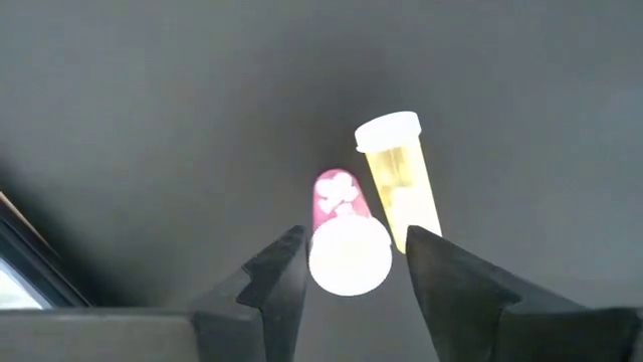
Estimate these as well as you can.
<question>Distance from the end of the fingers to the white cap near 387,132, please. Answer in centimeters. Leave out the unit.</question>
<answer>4.6</answer>
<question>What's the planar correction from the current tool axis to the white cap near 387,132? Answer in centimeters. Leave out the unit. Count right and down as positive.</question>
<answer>(1.5, -3.1)</answer>
